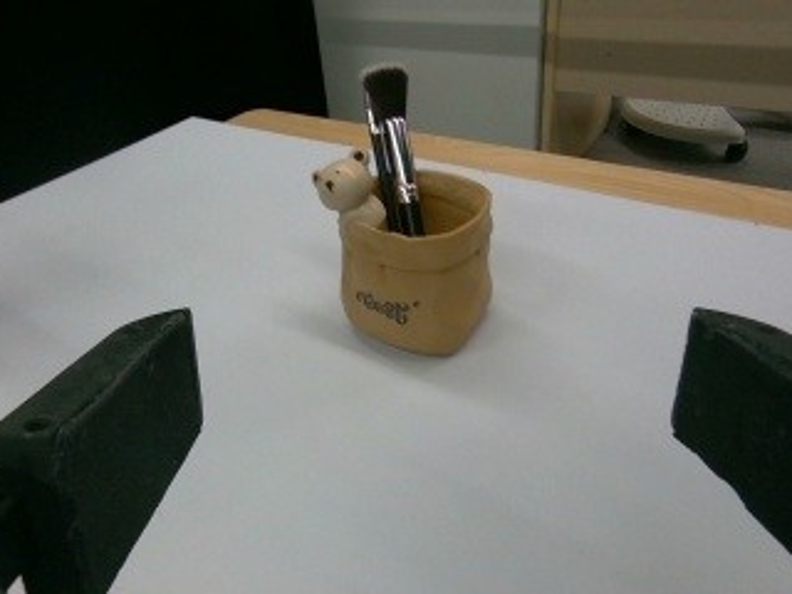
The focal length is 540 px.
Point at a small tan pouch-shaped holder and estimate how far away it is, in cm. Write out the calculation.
Pixel: (417, 278)
Edge pixels: (342, 262), (486, 262)
Apparent span = 486 − 342 = 144 px
Real span ≈ 7.3 cm
Distance = focal length × real span / apparent span = 540 × 7.3 / 144 = 27.4 cm
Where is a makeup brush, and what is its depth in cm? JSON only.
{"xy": [387, 77], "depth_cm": 28.4}
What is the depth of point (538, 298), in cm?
32.0
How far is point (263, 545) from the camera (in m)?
0.217
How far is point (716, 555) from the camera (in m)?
0.194
